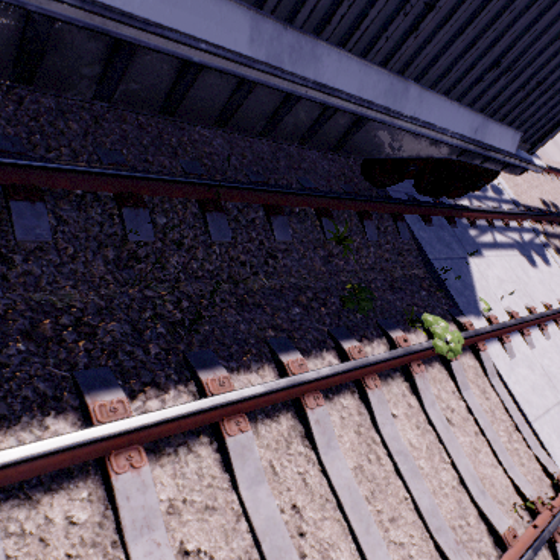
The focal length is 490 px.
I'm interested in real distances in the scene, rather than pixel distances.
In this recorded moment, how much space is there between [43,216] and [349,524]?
3105 millimetres

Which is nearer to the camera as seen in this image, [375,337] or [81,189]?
[81,189]

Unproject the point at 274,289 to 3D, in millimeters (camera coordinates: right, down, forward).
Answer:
(-28, 105, 4712)

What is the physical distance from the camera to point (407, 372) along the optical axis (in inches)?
191

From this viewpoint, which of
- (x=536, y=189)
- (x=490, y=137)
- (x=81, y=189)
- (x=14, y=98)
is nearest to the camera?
(x=81, y=189)

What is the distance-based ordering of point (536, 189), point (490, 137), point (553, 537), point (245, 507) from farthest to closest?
point (536, 189), point (490, 137), point (553, 537), point (245, 507)

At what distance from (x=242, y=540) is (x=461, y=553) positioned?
199 centimetres

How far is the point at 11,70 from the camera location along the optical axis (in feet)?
9.95

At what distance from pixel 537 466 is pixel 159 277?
470cm

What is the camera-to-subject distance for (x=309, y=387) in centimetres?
390

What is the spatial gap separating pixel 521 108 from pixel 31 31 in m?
5.44

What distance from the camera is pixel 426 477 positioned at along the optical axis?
4.23 meters

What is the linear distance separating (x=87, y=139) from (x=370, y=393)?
3253mm

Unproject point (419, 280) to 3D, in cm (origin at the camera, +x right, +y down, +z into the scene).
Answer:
(189, 2, 636)

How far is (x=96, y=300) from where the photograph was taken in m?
3.61

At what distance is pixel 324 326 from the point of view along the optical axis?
466cm

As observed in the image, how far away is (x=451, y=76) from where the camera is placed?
15.7 ft

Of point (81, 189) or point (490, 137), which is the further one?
point (490, 137)

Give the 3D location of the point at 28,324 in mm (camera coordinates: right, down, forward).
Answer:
(-1552, 292, 3241)

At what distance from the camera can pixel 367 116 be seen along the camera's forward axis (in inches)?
175

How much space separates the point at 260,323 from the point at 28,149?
7.19 feet

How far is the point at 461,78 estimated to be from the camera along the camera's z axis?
490 centimetres

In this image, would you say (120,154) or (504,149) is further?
(504,149)
